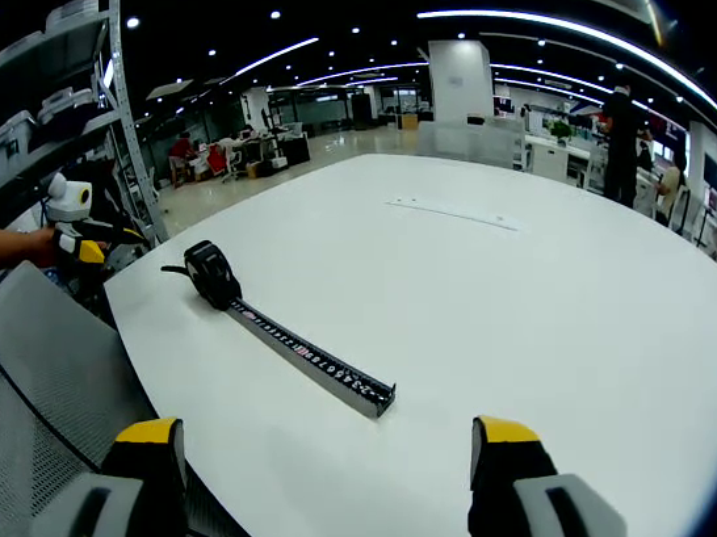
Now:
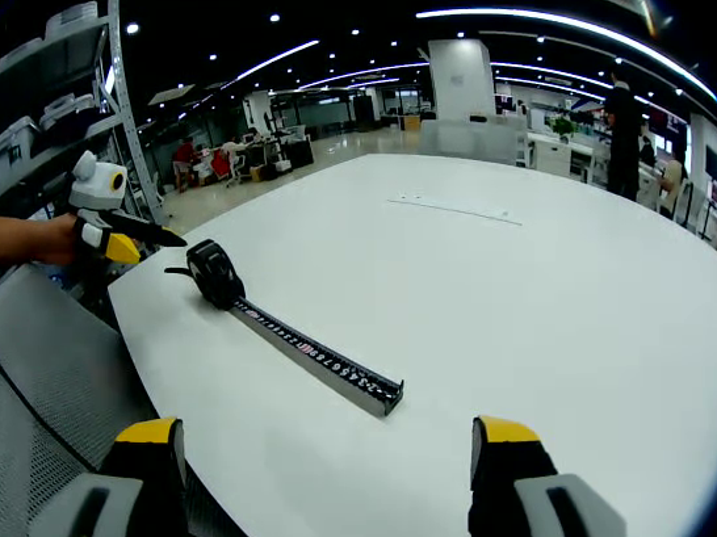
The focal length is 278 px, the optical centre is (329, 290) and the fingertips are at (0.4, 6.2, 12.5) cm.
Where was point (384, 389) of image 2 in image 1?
[376, 391]
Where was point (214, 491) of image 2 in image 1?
[213, 489]
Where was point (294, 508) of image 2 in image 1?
[292, 505]
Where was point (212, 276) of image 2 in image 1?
[209, 277]
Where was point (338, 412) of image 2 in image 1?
[332, 414]
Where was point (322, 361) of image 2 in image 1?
[317, 363]
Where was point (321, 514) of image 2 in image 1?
[318, 510]
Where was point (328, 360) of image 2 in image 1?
[323, 362]
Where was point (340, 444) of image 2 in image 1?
[335, 445]
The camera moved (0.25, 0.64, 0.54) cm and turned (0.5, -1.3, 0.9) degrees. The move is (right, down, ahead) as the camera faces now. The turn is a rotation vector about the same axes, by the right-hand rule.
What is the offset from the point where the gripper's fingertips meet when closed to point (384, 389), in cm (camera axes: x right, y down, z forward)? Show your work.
In image 1: (376, 391)
Lens distortion: small
With the camera's turn undone = (376, 391) rotated by (-0.5, 1.3, -0.9) degrees = (384, 393)
Parallax in y = 393 - 389 = 4 px, too small to triangulate
Depth by eye: about 20.8 cm
Right of the camera: about 4.4 cm
Down from the camera: about 7.9 cm
Offset = (right, down, depth) - fingertips = (4.4, 7.9, 20.8) - (0.4, 6.2, 12.5) = (4.0, 1.7, 8.3) cm
Would the fingertips close on that exact spot? no
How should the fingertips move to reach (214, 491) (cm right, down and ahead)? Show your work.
In image 1: (213, 489)
Lens distortion: too large to triangulate
Depth by eye: about 16.3 cm
Right of the camera: about -9.0 cm
Down from the camera: about 15.9 cm
Offset = (right, down, depth) - fingertips = (-9.0, 15.9, 16.3) - (0.4, 6.2, 12.5) = (-9.4, 9.7, 3.8) cm
Would the fingertips close on that exact spot? no
